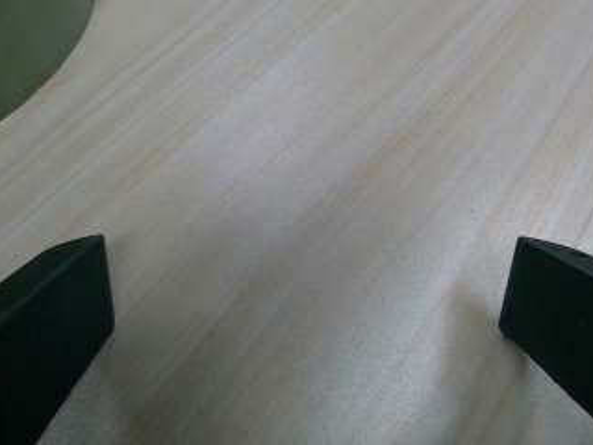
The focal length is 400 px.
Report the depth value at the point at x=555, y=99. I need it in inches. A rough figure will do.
approx. 5 in
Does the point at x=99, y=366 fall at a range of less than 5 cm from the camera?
no
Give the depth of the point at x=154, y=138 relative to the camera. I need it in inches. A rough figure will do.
approx. 5 in
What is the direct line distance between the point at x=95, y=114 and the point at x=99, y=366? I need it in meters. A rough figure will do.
approx. 0.08 m
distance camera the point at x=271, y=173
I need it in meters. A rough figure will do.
approx. 0.12 m
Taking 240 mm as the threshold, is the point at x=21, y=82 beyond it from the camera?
no
